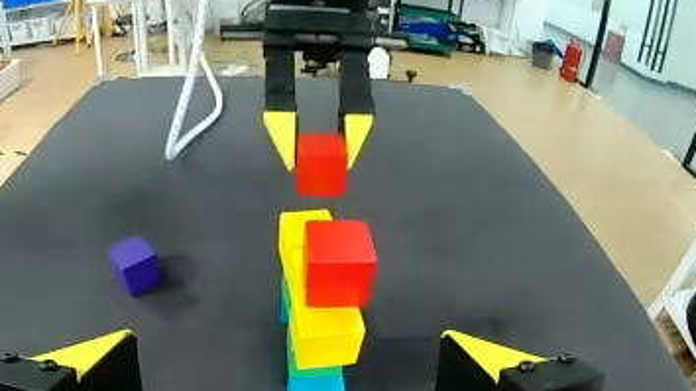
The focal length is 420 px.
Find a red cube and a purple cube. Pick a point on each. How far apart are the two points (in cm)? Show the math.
Red cube: pixel (341, 260), depth ≈ 17.8 cm
Purple cube: pixel (136, 264), depth ≈ 28.6 cm
Gap across the image ≈ 14.1 cm
Depth gap = 28.6 - 17.8 = 10.8 cm
Distance = √(gap across the image² + depth gap²) = √(14.1² + 10.8²) = 17.8 cm
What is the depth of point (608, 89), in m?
3.29
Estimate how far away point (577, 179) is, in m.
1.98
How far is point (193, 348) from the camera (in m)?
0.26
